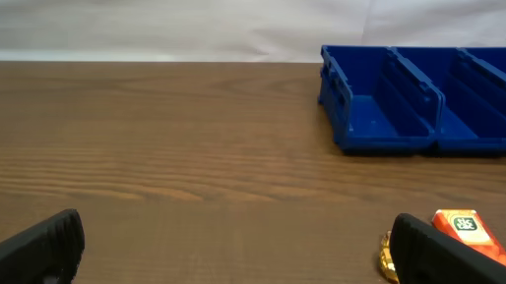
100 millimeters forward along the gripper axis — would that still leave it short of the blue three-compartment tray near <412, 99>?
Yes
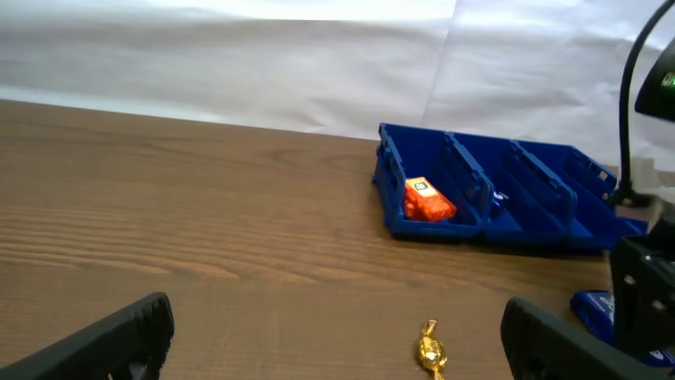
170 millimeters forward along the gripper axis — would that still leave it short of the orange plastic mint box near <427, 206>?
Yes
